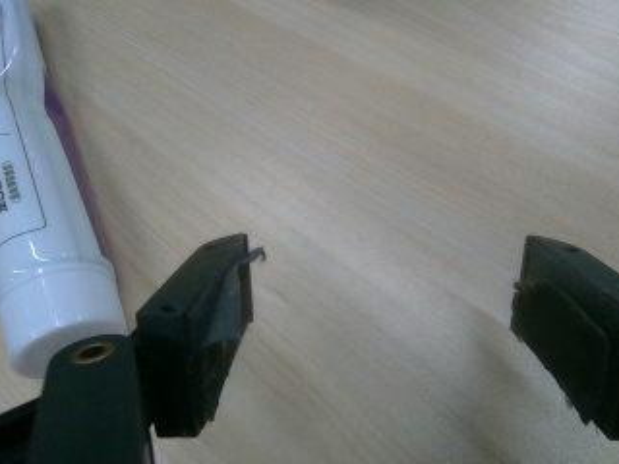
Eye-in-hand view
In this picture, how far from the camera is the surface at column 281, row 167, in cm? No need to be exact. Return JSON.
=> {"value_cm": 16}
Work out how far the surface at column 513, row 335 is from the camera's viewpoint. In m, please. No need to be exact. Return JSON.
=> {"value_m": 0.12}
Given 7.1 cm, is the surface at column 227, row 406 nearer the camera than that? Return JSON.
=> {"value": false}
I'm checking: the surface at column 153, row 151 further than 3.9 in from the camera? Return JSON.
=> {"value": true}
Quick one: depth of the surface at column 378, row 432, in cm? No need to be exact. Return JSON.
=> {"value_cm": 11}
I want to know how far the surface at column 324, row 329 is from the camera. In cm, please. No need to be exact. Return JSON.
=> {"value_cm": 13}
